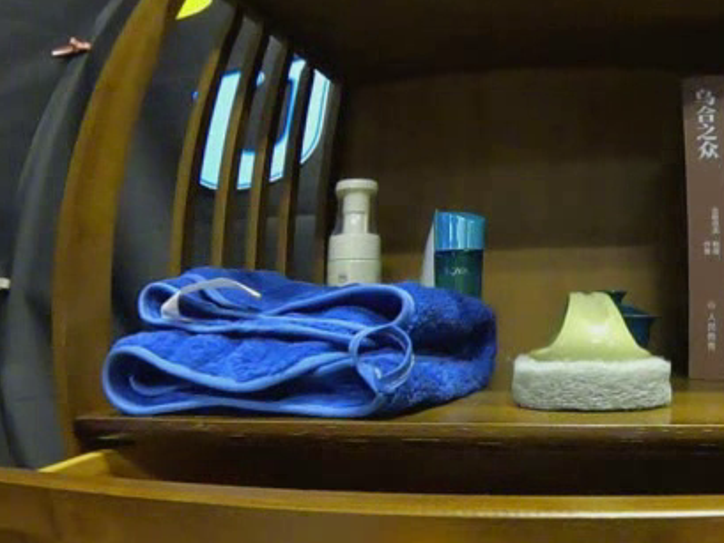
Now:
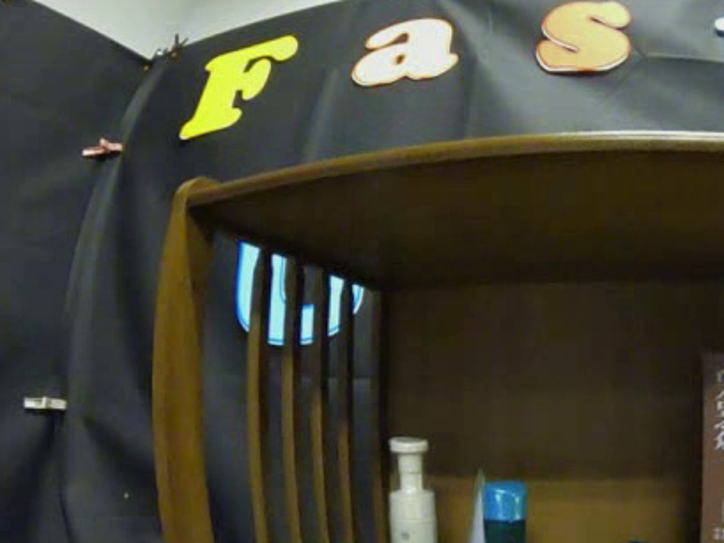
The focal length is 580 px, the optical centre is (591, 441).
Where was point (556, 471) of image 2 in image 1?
[521, 243]
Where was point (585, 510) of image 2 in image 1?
[551, 278]
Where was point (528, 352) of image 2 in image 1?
[491, 133]
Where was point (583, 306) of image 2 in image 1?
[550, 91]
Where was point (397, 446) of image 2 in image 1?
[344, 189]
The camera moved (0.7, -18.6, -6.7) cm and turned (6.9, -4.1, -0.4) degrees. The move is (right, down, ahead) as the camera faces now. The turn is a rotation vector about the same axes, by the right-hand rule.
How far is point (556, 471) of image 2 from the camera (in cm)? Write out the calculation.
In image 1: (521, 243)
Lens distortion: too large to triangulate
Estimated depth ≈ 62.4 cm
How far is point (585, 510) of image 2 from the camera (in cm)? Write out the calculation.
In image 1: (551, 278)
Lens distortion: too large to triangulate
Estimated depth ≈ 62.4 cm
